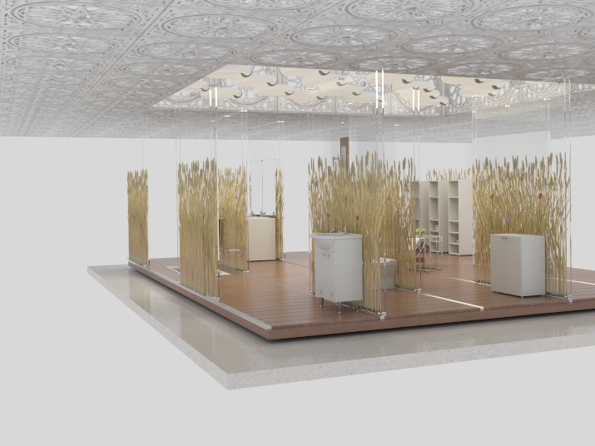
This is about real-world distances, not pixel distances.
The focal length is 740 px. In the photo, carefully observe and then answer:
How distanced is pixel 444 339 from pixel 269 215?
7.32m

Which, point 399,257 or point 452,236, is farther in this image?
point 452,236

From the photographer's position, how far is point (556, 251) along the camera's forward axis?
28.7 feet

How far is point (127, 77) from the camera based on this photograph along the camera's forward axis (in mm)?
9440

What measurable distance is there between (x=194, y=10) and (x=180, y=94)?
7414 millimetres

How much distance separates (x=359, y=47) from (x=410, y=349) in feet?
10.2

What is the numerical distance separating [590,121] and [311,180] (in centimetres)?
1023

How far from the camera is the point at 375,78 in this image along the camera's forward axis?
755 centimetres

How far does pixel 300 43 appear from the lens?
7.36 meters

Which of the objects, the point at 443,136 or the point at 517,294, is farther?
the point at 443,136

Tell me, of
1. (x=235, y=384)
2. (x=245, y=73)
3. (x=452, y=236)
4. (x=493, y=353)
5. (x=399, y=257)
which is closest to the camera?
(x=235, y=384)

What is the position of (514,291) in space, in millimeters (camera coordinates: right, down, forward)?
(2624, 829, 8930)

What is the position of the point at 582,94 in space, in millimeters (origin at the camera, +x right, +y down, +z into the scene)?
(4573, -2060, 11747)

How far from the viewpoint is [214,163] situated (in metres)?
8.88

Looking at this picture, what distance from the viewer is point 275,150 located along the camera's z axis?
543 inches

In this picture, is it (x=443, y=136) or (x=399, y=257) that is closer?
(x=399, y=257)

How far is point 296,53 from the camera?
7.97 meters

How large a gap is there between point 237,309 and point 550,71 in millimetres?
4973

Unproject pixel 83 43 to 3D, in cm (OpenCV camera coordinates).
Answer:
(-212, -177, 727)

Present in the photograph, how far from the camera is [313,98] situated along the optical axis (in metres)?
9.03

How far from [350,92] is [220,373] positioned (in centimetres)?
350

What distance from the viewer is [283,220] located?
13747 millimetres

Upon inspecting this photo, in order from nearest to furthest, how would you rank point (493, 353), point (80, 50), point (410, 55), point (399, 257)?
point (493, 353) < point (80, 50) < point (410, 55) < point (399, 257)
